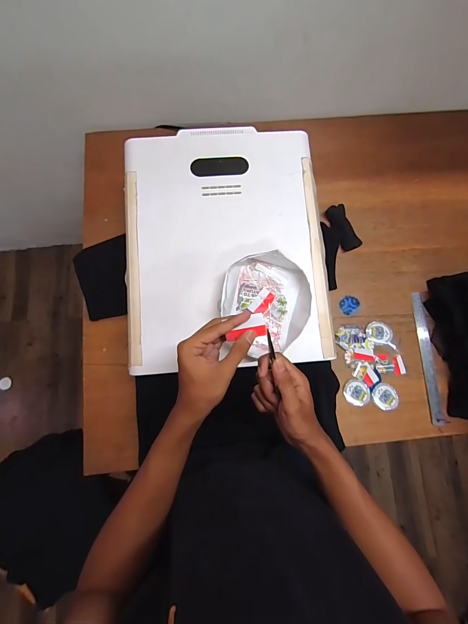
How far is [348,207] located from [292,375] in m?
0.601

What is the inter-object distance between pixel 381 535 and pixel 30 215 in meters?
1.839

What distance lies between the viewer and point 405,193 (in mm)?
821

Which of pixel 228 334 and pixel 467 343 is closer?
pixel 228 334

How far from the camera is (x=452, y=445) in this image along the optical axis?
146.1 centimetres

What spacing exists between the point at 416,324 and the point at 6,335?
71.63 inches

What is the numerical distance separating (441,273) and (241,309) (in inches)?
23.19

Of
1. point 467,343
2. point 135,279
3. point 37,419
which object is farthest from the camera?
point 37,419

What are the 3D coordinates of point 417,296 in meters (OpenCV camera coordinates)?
(0.475, -0.041, 0.768)

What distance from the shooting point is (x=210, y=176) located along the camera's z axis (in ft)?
2.083

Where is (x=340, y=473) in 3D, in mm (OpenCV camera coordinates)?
(141, 213, 391)

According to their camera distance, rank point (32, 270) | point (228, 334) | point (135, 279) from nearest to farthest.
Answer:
point (228, 334)
point (135, 279)
point (32, 270)

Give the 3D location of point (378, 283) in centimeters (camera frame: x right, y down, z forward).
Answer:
(37.8, -7.3, 77.5)

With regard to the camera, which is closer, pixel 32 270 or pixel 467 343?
pixel 467 343

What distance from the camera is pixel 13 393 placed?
145.8 centimetres

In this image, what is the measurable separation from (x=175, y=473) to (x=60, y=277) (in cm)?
152.4

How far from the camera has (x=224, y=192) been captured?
62.7cm

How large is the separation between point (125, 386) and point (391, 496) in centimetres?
140.5

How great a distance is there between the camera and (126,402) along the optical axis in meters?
0.712

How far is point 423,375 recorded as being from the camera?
0.735 meters

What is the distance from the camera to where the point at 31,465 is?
74.6 cm

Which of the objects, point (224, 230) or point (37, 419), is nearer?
point (224, 230)

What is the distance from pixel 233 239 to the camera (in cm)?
61.2
